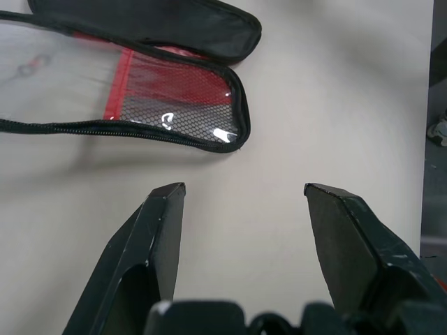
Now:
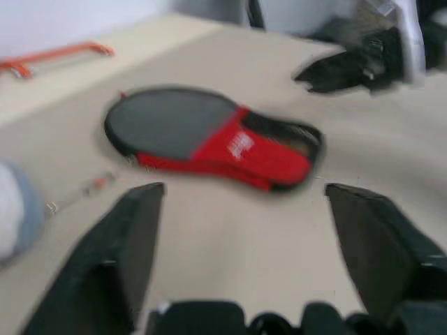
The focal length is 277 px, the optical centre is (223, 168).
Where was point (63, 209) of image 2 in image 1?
out of view
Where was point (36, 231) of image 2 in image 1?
out of view
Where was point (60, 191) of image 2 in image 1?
out of view
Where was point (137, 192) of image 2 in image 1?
on the gripper
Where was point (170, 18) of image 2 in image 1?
out of view
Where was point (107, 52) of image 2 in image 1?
out of view
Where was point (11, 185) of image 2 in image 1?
out of view
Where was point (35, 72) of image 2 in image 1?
out of view
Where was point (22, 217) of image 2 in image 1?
out of view
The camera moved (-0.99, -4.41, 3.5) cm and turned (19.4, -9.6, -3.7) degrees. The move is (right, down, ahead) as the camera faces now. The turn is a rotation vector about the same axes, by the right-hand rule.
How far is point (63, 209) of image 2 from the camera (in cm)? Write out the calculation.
In image 1: out of view, so can't triangulate
Depth by eye ≈ 26.4 cm
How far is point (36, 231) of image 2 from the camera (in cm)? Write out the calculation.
In image 1: out of view, so can't triangulate
Depth by eye ≈ 23.9 cm
